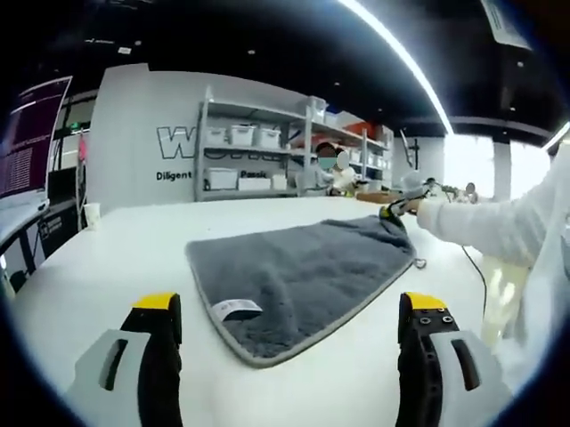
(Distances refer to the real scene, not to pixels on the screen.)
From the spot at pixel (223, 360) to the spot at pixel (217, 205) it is 0.86 m.
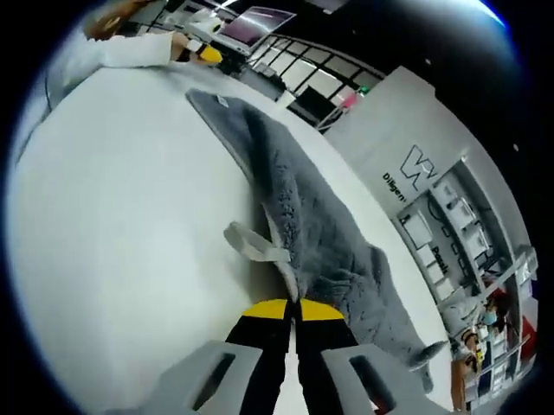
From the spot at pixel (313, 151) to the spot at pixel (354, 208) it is 0.23 m.
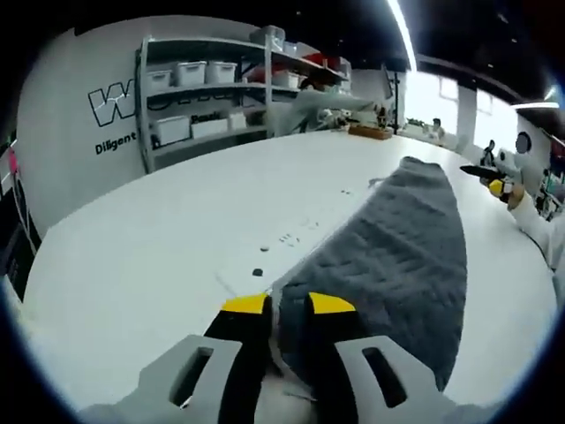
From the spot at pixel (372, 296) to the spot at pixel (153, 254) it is 0.25 m.
